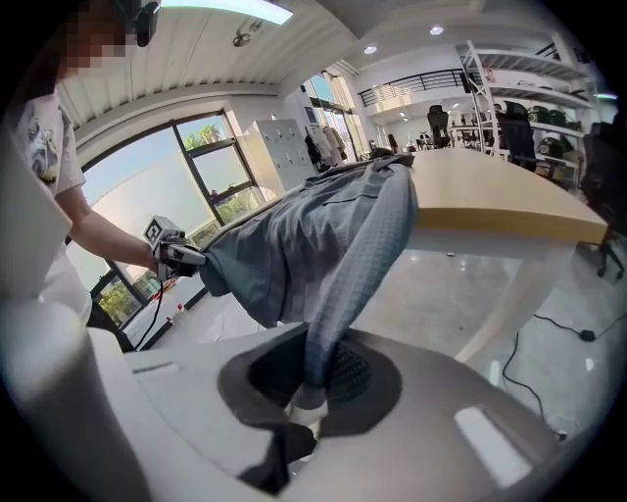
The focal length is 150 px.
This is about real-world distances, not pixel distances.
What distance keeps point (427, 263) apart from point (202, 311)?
92.09 inches

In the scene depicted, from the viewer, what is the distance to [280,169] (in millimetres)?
2084

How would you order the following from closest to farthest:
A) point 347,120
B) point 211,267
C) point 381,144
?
point 211,267 → point 347,120 → point 381,144

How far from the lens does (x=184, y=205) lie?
1.71m

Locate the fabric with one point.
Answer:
(333,236)

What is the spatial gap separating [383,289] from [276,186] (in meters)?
2.16

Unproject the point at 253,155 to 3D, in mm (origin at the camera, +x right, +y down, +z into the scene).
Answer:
(-1040, -1595, 2100)

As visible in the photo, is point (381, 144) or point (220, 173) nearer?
point (220, 173)

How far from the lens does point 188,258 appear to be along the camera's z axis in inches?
11.48

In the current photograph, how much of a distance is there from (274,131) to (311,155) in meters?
1.16

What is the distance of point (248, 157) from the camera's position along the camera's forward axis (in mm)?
2187

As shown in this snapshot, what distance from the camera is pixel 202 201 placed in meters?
1.90

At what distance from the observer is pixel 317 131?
2783mm

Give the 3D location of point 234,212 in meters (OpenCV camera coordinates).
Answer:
(-1.422, -0.677, 2.355)

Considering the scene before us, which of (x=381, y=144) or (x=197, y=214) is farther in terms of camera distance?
(x=381, y=144)

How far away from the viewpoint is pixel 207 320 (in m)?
1.27

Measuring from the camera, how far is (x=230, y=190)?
219.3 centimetres

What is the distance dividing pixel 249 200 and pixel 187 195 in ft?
3.52
